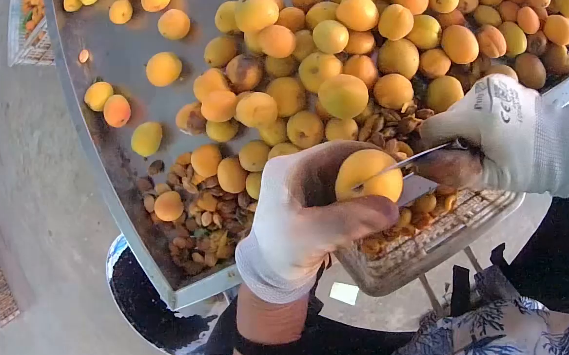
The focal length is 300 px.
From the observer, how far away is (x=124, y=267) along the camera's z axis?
1.873ft

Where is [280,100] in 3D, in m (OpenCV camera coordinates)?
(-0.005, -0.079, 0.300)

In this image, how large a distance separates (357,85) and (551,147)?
178mm

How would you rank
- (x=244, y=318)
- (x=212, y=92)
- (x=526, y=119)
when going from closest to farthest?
(x=526, y=119) → (x=244, y=318) → (x=212, y=92)

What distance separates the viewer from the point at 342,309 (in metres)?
0.836

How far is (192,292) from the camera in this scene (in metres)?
0.359

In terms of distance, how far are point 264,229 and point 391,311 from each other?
78.1cm

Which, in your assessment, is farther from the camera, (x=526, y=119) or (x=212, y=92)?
(x=212, y=92)

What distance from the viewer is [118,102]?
1.220 feet

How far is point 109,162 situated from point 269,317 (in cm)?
32.1

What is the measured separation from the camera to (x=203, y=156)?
0.352 m

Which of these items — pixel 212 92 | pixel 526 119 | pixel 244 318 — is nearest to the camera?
pixel 526 119

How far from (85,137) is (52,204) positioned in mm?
1037

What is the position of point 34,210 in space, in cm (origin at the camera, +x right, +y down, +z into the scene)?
(-124.5, 15.6, 108.4)

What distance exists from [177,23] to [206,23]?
4.8 centimetres

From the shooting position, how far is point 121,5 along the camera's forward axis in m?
0.343

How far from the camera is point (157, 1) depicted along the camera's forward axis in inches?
12.95

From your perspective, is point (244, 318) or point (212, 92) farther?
point (212, 92)

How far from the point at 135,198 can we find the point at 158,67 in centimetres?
19.0

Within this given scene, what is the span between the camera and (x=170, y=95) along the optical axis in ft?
1.252

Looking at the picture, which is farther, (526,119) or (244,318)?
(244,318)

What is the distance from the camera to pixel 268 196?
0.673ft

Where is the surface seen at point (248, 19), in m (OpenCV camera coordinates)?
(-0.039, -0.160, 0.271)
